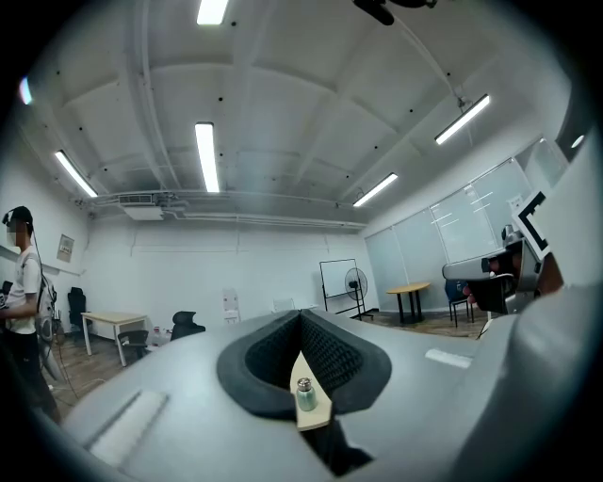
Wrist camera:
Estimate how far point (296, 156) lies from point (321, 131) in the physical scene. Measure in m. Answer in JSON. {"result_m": 0.83}
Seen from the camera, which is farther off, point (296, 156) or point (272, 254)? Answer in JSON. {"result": "point (272, 254)"}
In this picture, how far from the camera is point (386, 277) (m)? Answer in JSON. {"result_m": 3.60}
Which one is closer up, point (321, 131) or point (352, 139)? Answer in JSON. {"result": "point (321, 131)"}
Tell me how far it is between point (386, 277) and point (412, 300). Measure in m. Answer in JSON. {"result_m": 1.04}
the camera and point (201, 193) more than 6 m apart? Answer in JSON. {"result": false}
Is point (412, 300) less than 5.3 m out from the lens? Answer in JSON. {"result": true}
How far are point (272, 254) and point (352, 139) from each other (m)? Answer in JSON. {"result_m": 3.03}
